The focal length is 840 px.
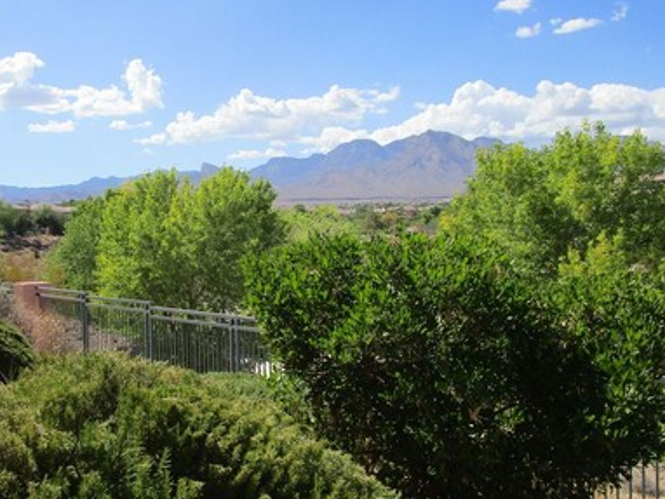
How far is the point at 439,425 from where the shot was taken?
16.9 feet

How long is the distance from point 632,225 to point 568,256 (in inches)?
147

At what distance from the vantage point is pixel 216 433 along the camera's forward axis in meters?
3.81

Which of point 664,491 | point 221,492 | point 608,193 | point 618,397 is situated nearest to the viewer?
point 221,492

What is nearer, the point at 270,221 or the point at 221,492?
the point at 221,492

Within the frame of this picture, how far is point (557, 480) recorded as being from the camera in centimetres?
544

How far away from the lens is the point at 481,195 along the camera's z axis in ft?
99.7

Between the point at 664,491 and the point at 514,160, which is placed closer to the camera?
the point at 664,491

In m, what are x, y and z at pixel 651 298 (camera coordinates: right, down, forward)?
(1.99, 0.30, 5.54)

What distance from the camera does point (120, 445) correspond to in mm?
3579

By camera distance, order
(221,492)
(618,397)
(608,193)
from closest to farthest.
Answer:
1. (221,492)
2. (618,397)
3. (608,193)

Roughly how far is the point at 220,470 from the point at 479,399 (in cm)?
199

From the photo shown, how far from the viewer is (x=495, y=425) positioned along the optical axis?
205 inches

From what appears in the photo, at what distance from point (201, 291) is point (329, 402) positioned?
2416 cm

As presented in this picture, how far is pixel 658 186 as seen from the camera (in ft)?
90.5

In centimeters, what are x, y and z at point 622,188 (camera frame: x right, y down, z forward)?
(878, -188, 2677)

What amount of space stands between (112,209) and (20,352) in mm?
24854

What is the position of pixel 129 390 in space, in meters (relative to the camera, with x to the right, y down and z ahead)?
(-0.95, 0.66, 3.91)

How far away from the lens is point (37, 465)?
3.44 metres

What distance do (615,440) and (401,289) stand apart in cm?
151

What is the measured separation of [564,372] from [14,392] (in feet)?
10.7

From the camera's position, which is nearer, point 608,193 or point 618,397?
point 618,397

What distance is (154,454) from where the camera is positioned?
12.1 ft
